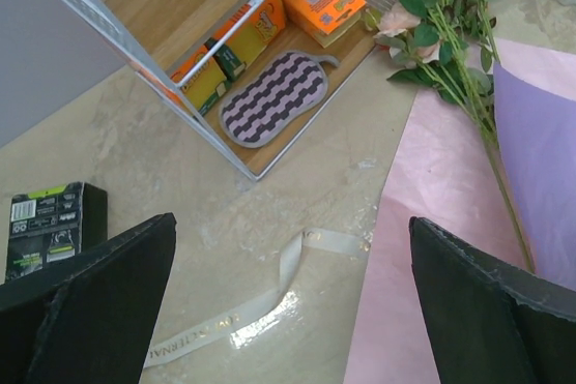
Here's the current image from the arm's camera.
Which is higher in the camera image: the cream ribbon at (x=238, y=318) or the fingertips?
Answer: the fingertips
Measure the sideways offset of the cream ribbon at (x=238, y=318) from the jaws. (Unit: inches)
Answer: left: 3.1 inches
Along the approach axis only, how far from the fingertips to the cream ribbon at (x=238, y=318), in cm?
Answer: 9.4 centimetres
